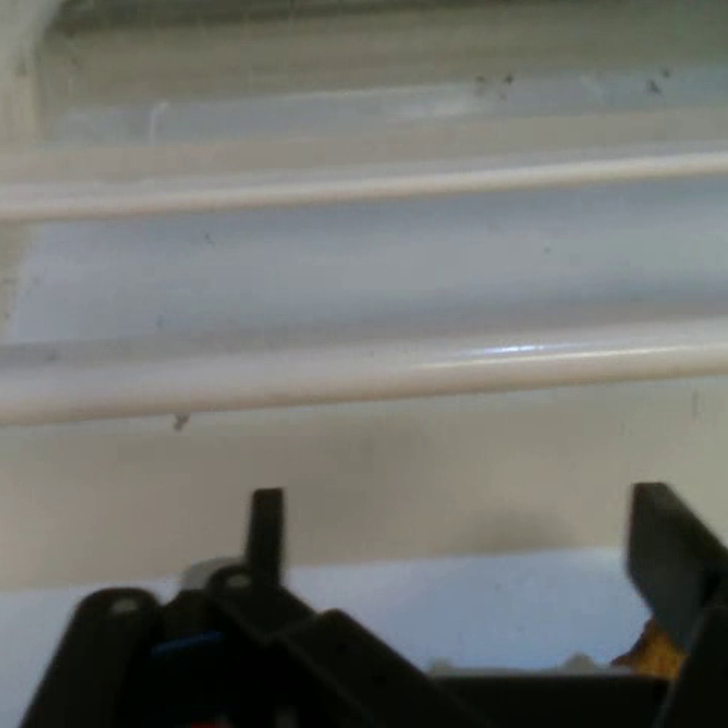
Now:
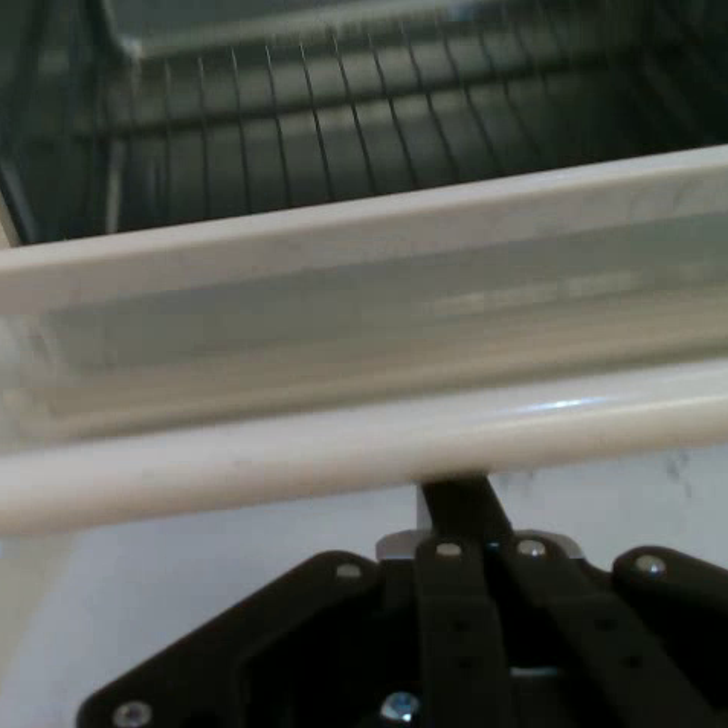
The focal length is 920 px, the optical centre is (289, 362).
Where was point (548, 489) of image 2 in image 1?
[523, 107]
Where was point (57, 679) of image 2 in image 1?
[11, 257]
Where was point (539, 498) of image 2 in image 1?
[512, 116]
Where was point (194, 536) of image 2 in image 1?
[153, 134]
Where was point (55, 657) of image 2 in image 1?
[9, 237]
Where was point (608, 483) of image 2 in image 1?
[584, 104]
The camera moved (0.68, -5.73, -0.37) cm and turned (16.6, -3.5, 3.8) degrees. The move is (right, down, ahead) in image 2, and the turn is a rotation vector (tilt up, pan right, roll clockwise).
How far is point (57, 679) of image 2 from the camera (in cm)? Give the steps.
Match in image 1: (11, 257)
Lens distortion: small
Corrected for the turn = (11, 257) rotated by (-16.6, 3.5, -3.8) degrees = (71, 542)
Shift in y = 542 − 679 = -137 px
Pixels from centre = 542 − 362 = 180 px
Depth = (focal length × move down − pixels from centre × move ahead) ÷ shift = (920 × (-5.73) − 180 × (-0.37)) ÷ (-137) = (-5271.6 − (-66.6)) ÷ (-137) = -5205 ÷ (-137) = 38.0 cm
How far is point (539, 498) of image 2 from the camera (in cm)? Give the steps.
Match in image 1: (512, 116)
Lens distortion: small
Corrected for the turn = (512, 116) rotated by (-16.6, 3.5, -3.8) degrees = (556, 371)
Shift in y = 371 − 498 = -127 px
Pixels from centre = 371 − 362 = 9 px
Depth = (focal length × move down − pixels from centre × move ahead) ÷ shift = (920 × (-5.73) − 9 × (-0.37)) ÷ (-127) = (-5271.6 − (-3.33)) ÷ (-127) = -5268.27 ÷ (-127) = 41.5 cm
